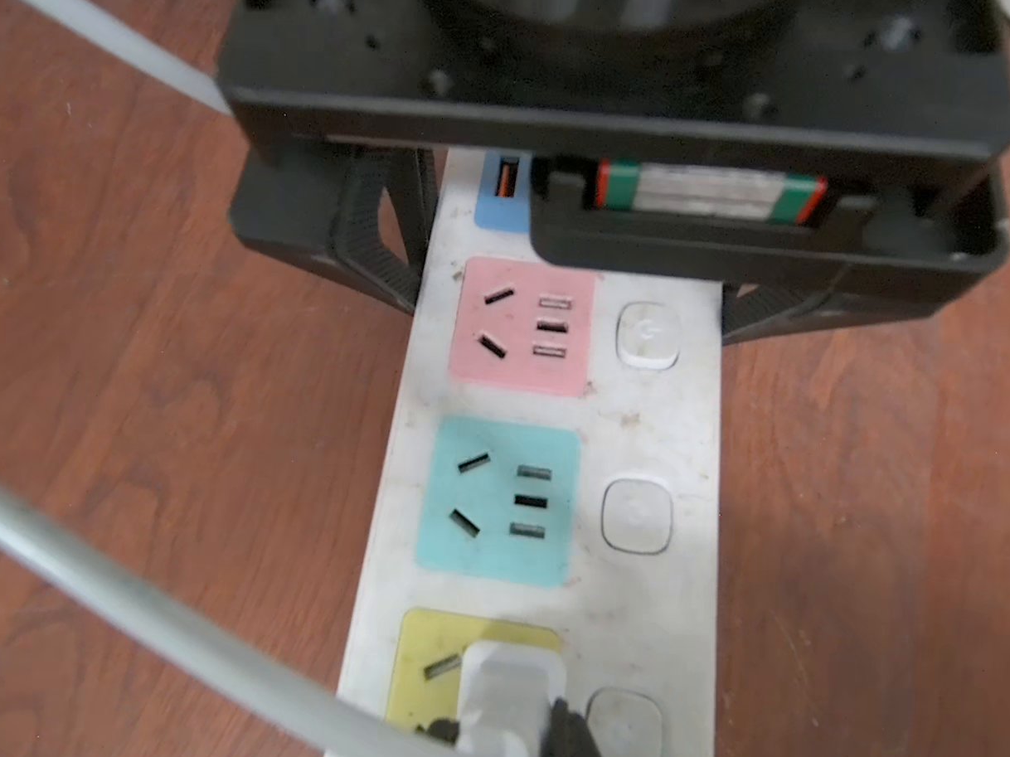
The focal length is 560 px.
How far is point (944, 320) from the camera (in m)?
0.17
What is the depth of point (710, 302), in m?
0.14
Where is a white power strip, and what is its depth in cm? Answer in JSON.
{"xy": [628, 606], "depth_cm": 11.5}
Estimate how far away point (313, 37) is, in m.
0.08
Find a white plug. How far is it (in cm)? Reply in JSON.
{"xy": [512, 714], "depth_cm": 7.9}
